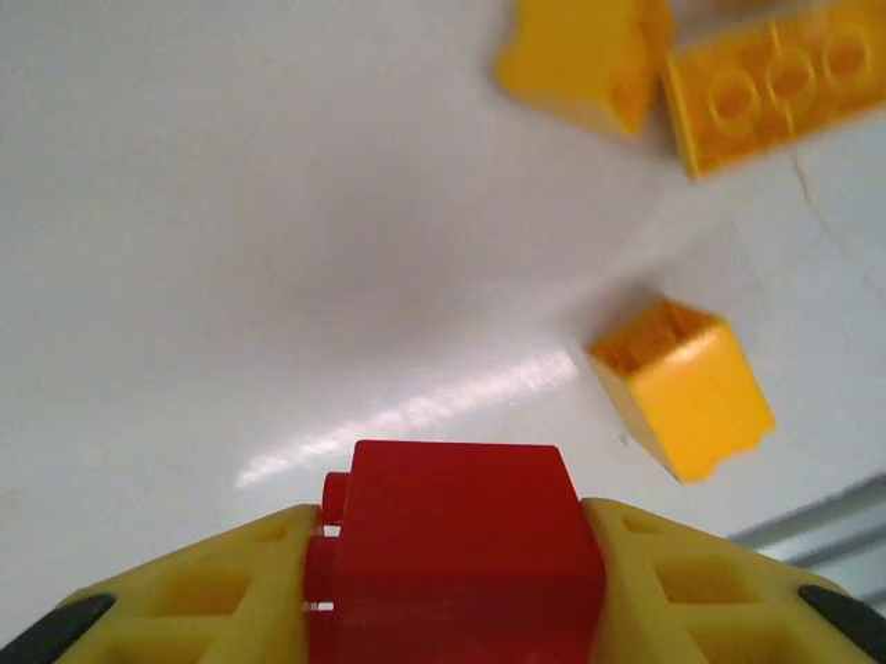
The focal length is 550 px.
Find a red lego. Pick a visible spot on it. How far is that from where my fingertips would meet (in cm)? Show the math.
Where the fingertips would meet: at (452, 533), depth ~ 9.4 cm
Red lego: at (465, 560), depth ~ 7.6 cm
Forward = object depth - fingertip depth = 7.6 - 9.4 = -1.8 cm
Right of the fingertips ~ 0.2 cm
Down from the fingertips ~ -0.3 cm
Distance = sqrt(forward**2 + right**2 + down**2) = sqrt((-1.8)**2 + 0.2**2 + (-0.3)**2) = 1.8 cm
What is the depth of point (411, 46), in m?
0.147
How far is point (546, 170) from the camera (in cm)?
16.0
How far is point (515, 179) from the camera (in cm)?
15.9
